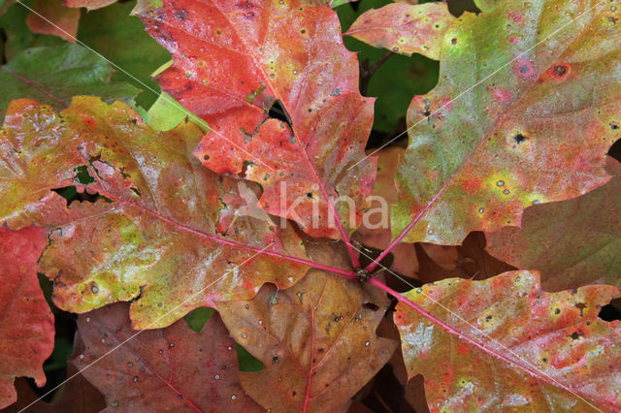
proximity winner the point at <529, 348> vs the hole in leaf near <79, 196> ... The point at <529, 348>.
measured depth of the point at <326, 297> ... 0.265 m.
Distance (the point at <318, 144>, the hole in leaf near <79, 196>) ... 0.094 m.
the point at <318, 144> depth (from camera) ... 0.261 m.
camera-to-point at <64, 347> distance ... 0.298 m.
